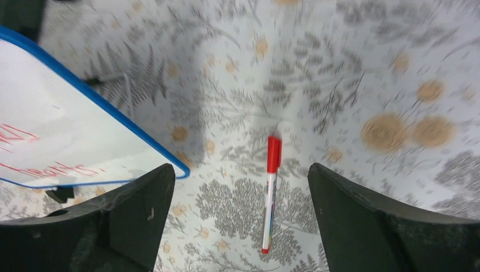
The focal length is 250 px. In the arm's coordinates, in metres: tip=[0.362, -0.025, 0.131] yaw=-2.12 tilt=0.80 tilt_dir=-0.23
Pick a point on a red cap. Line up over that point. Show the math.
Red cap: at (274, 151)
Going straight down, the gripper lands at: (278, 140)
Error right in the picture ≈ -0.004 m
Error up in the picture ≈ -0.013 m
Picture right, in the arm's axes = (cos(yaw), sin(yaw)) = (cos(-2.12), sin(-2.12)) = (-0.522, -0.853)
Picture up, in the arm's axes = (-sin(yaw), cos(yaw)) = (0.853, -0.522)
Move = error right × picture right + error up × picture up = -0.004 × (-0.522, -0.853) + (-0.013) × (0.853, -0.522) = (-0.009, 0.010) m
Target = tip + move = (0.362, -0.025) + (-0.009, 0.010) = (0.353, -0.015) m
Distance to move = √((-0.009)² + 0.010²) = 0.013 m
Lined up to begin with (within 0.02 m)? 0.013 < 0.02, so yes
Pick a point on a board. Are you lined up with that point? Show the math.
Board: at (74, 144)
Going straight down, the gripper lands at: (278, 140)
Error right in the picture ≈ -0.186 m
Error up in the picture ≈ 0.001 m
Picture right, in the arm's axes = (cos(yaw), sin(yaw)) = (cos(-2.12), sin(-2.12)) = (-0.522, -0.853)
Picture up, in the arm's axes = (-sin(yaw), cos(yaw)) = (0.853, -0.522)
Move = error right × picture right + error up × picture up = -0.186 × (-0.522, -0.853) + 0.001 × (0.853, -0.522) = (0.098, 0.158) m
Target = tip + move = (0.362, -0.025) + (0.098, 0.158) = (0.460, 0.133) m
Distance to move = √(0.098² + 0.158²) = 0.186 m
Lined up (within 0.02 m)? 0.186 ≥ 0.02, so no
